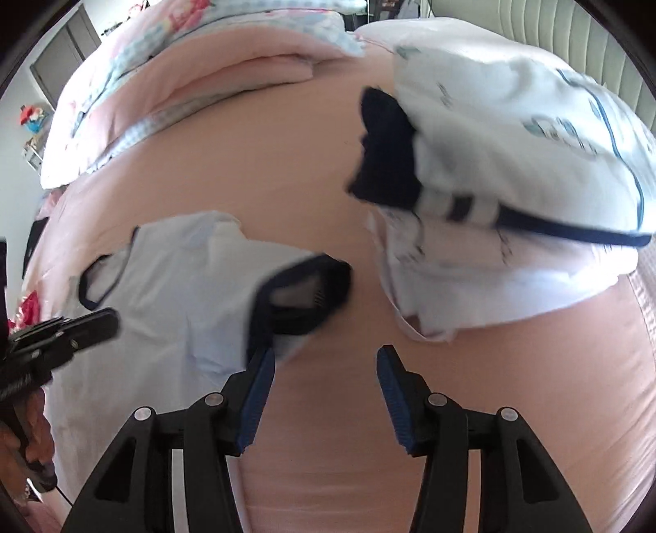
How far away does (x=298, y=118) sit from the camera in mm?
331

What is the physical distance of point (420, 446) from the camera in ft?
0.204

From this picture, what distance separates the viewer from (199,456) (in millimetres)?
50
